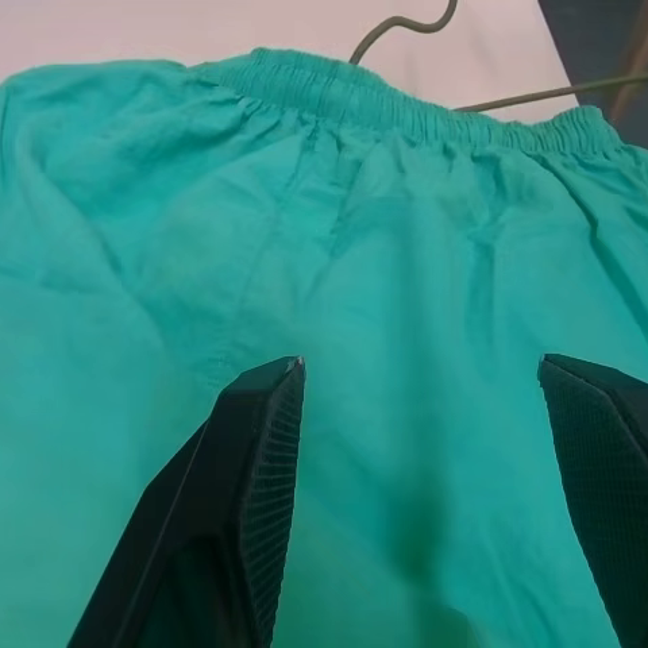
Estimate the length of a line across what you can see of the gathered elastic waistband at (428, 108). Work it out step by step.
True span ≈ 21.7 cm
Endpoints: (199, 66), (617, 144)
Span in the image = sqrt((617 - 199)^2 + (144 - 66)^2) = 425 px
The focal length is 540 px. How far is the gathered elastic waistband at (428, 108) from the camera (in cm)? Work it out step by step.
Depth = focal length * true span / span in the image = 540 * 21.7 / 425 = 27.6 cm
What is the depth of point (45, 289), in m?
0.181
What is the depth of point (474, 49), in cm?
35.3
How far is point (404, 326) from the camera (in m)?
0.185
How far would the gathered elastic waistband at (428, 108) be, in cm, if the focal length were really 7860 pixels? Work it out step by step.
Depth = focal length * true span / span in the image = 7860 * 21.7 / 425 = 401.3 cm
